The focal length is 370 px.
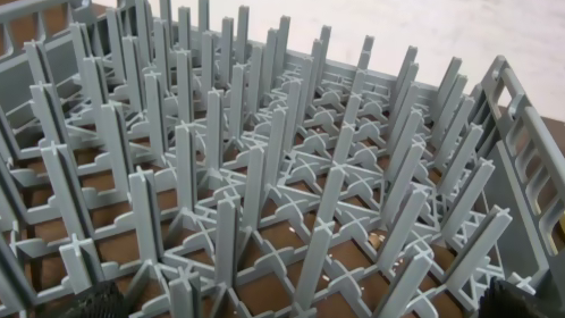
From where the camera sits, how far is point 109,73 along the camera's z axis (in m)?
0.445

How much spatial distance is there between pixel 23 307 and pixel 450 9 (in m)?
0.568

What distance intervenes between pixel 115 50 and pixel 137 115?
0.415ft

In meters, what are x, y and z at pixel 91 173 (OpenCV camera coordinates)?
(-0.166, 0.013, 0.328)

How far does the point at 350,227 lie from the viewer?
299 millimetres

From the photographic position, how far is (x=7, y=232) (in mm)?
267

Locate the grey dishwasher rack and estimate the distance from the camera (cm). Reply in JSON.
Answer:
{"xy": [272, 194], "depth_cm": 32.8}

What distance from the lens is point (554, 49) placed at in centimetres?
49.9

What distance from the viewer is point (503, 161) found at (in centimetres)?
33.7

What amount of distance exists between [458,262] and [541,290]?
0.179 ft

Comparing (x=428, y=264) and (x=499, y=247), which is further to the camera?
(x=499, y=247)

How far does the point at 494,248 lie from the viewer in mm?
302

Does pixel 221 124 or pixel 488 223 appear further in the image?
pixel 221 124

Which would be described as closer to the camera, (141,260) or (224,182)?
(141,260)

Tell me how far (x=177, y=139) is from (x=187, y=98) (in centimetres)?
14.4

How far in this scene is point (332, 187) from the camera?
259mm

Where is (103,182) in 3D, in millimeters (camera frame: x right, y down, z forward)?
(-153, 20, 322)

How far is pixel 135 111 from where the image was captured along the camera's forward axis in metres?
0.404
